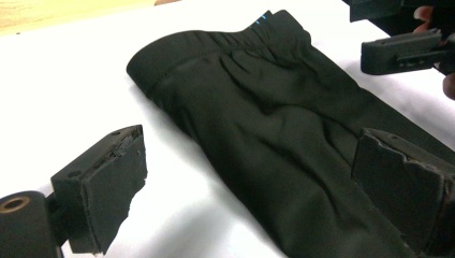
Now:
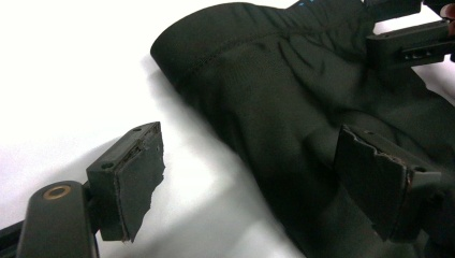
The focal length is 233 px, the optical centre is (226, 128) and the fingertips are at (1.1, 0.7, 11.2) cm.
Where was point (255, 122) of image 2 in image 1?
[205, 116]
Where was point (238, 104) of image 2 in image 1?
[190, 104]
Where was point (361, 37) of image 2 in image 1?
[299, 49]
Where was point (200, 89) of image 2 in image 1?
[162, 94]
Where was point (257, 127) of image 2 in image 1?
[207, 120]
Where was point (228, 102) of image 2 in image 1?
[182, 102]
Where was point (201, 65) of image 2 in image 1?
[162, 76]
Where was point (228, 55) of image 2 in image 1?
[181, 68]
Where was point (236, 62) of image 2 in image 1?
[187, 73]
